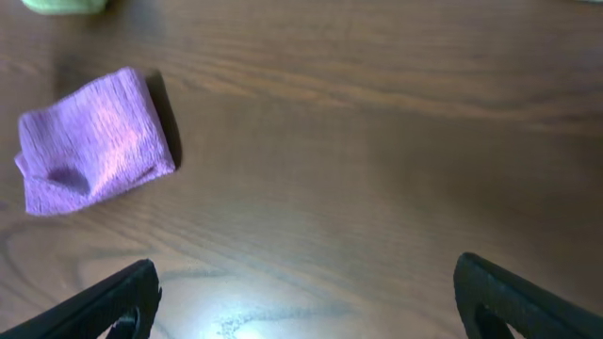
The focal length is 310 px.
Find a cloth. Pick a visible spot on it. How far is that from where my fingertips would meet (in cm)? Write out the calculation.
Where the fingertips would meet: at (298, 280), depth ≈ 9.5 cm
Cloth: at (95, 151), depth ≈ 32.6 cm
Forward = object depth - fingertip depth = 32.6 - 9.5 = 23.1 cm
Right of the fingertips ≈ -21.8 cm
Down from the fingertips ≈ -5.3 cm
Total distance = √(forward² + right² + down²) = √(23.1² + (-21.8)² + (-5.3)²) = 32.2 cm
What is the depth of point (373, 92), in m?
0.30
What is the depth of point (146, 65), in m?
0.38
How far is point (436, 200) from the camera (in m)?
0.26
